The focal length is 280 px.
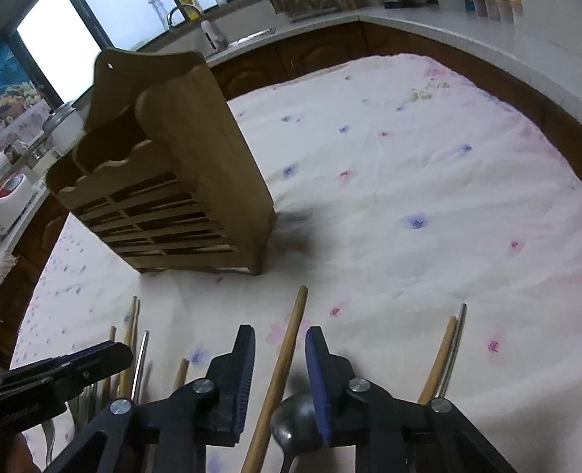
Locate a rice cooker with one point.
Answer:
(10, 205)

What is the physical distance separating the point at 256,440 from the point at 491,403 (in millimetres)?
123

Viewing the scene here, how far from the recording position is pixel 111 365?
0.475 feet

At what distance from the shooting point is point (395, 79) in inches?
12.82

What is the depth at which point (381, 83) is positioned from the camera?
330 millimetres

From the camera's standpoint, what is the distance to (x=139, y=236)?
0.612 ft

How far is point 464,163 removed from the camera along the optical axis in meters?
0.192

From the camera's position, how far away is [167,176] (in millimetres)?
133

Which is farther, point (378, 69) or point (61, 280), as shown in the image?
point (378, 69)

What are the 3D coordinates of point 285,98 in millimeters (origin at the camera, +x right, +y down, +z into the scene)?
(-7, -214, 386)

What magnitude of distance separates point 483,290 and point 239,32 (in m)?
1.846

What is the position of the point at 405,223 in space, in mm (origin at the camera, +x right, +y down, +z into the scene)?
(78, -10, 175)

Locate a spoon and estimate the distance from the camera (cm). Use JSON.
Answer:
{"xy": [298, 416], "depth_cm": 11.4}

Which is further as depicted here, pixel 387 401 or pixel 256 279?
pixel 256 279

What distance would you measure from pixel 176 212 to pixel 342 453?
162mm

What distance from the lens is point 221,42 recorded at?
1.313 metres

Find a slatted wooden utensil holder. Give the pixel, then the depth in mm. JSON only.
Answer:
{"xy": [164, 205], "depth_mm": 154}

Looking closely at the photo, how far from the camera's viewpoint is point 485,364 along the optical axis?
0.102 m

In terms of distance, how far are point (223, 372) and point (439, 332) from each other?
0.361 ft

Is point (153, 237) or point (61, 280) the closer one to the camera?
point (153, 237)
